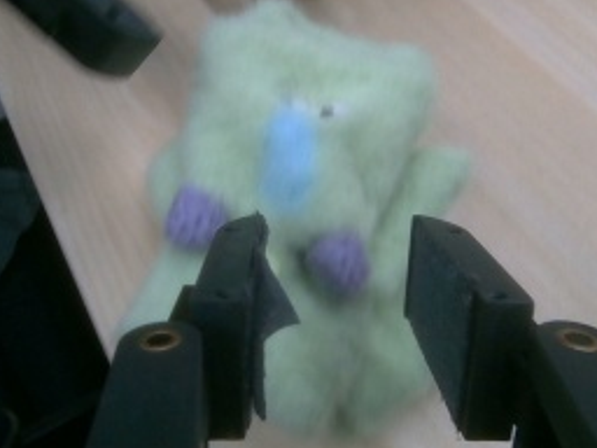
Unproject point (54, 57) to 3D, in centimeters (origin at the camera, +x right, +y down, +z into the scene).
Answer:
(-10.6, -7.3, 21.8)

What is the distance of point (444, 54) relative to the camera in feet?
0.668

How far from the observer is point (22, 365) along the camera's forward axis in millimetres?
240

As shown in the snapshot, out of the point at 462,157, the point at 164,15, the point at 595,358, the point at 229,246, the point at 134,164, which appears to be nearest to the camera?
the point at 595,358

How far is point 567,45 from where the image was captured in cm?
20.1

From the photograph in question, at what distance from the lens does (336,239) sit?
98mm

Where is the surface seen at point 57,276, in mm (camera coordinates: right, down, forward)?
(-124, 27, 258)

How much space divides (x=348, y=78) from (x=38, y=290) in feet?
0.685

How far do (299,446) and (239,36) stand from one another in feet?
0.370

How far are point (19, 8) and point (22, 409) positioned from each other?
19.0 centimetres

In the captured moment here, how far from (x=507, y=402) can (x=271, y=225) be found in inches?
2.05

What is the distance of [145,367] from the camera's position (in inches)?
2.39

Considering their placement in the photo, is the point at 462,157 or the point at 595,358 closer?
the point at 595,358

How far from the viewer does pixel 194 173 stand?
11.4cm

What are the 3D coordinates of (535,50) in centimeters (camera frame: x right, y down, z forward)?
(9.4, -6.9, 20.1)

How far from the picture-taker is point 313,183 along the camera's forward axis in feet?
0.326

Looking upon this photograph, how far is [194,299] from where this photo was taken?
6.9cm

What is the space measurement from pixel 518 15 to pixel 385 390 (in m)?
0.168

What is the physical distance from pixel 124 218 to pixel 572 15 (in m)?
0.196

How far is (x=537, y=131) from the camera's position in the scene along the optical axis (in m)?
0.185

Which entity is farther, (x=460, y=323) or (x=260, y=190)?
(x=260, y=190)

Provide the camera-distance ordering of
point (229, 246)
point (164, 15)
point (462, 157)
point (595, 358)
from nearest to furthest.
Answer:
point (595, 358) < point (229, 246) < point (462, 157) < point (164, 15)
